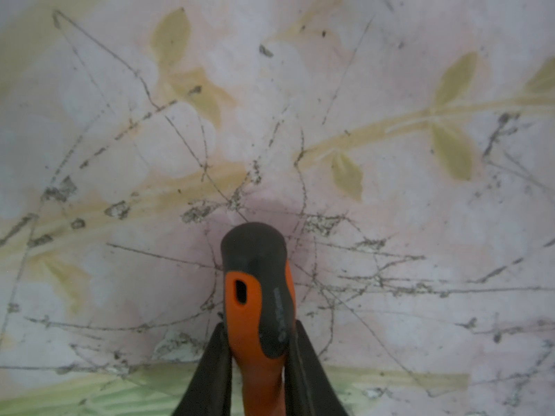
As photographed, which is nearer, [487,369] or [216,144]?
[216,144]

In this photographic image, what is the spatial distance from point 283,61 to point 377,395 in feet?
0.49

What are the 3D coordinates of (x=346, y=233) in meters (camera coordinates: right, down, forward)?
(0.029, 0.010, 0.104)

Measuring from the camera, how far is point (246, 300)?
0.07 metres

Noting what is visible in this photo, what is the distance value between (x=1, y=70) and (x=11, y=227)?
0.05 meters

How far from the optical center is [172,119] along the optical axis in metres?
0.08

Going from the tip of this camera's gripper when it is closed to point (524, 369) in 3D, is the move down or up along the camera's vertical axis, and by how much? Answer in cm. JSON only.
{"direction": "down", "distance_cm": 3.1}

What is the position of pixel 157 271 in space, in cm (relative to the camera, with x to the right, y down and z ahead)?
(-4.7, 2.3, 8.8)

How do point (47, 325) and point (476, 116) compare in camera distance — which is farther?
point (476, 116)

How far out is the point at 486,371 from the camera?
5.23 inches

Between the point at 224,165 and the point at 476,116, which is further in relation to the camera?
the point at 476,116

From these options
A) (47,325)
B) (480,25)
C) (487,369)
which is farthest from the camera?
(487,369)

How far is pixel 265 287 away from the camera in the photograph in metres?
0.07

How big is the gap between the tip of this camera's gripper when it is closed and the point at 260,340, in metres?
0.03

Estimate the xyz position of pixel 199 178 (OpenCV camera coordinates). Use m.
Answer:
(-0.030, -0.011, 0.087)

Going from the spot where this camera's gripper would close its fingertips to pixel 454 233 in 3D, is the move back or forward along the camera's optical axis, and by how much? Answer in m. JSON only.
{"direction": "forward", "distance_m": 0.020}

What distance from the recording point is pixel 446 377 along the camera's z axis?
12.8 cm

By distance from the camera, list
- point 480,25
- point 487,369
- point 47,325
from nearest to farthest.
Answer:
1. point 47,325
2. point 480,25
3. point 487,369

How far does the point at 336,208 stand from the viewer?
0.332 feet

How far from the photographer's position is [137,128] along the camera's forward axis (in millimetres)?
80

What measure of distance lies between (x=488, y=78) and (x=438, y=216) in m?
0.06

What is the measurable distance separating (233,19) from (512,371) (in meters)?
0.21

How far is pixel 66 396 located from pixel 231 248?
93 mm

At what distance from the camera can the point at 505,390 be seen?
0.14 m

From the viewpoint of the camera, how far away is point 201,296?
0.09 meters

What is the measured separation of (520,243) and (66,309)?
0.20 metres

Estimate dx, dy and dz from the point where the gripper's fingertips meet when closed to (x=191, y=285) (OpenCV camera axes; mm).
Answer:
(-26, -19, -4)
